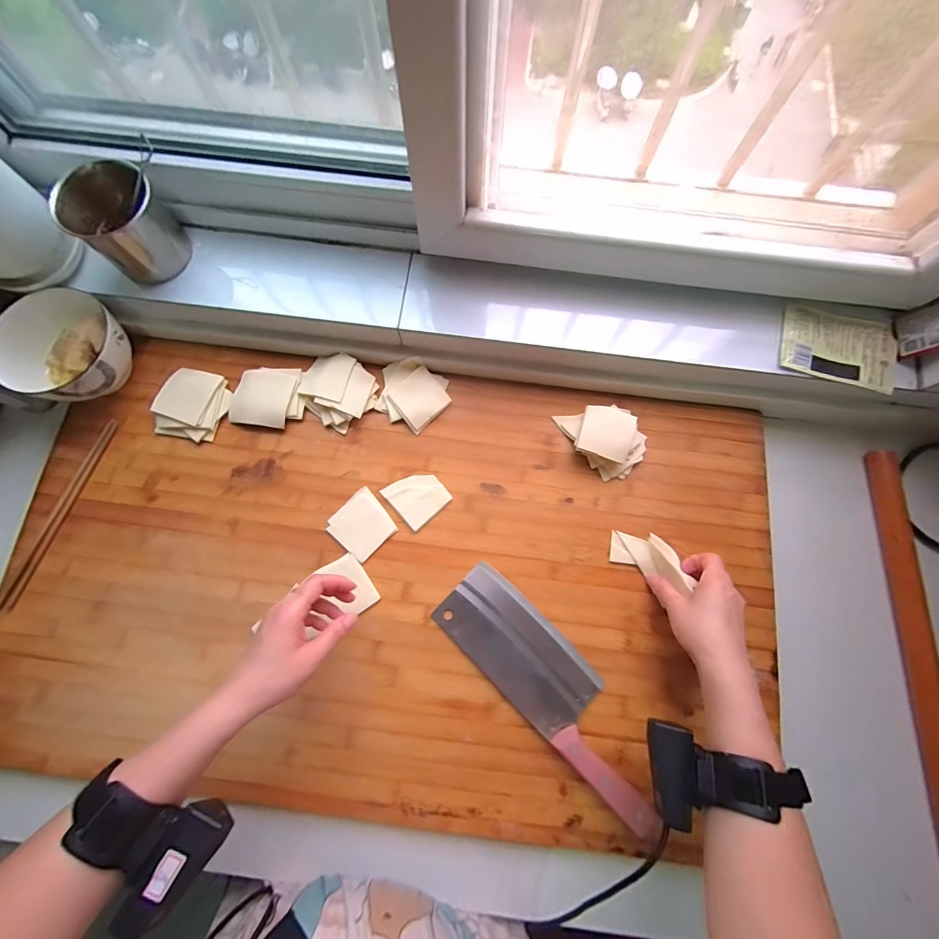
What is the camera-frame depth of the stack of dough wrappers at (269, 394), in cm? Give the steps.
Edges: (230, 401), (296, 401)
Actual size across the line of sight ≈ 8.0 cm
Size in pixels = 296 - 230 = 66 px
Focal length ≈ 390 px
Depth = focal length · actual size / size in pixels = 390 · 8.0 / 66 = 47.3 cm
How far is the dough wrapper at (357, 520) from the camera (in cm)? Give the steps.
Edges: (338, 543), (381, 503)
Actual size across the line of sight ≈ 6.7 cm
Size in pixels = √((381 - 338)² + (543 - 503)²) = 59 px
Depth = focal length · actual size / size in pixels = 390 · 6.7 / 59 = 44.3 cm
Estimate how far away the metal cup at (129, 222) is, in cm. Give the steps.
Edges: (63, 176), (186, 266)
Actual size across the line of sight ≈ 17.1 cm
Size in pixels = √((186 - 63)² + (266 - 176)²) = 152 px
Depth = focal length · actual size / size in pixels = 390 · 17.1 / 152 = 43.9 cm
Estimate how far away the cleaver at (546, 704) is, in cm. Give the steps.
Edges: (445, 597), (660, 822)
Actual size across the line of sight ≈ 32.6 cm
Size in pixels = √((660 - 445)² + (822 - 597)²) = 311 px
Depth = focal length · actual size / size in pixels = 390 · 32.6 / 311 = 40.9 cm
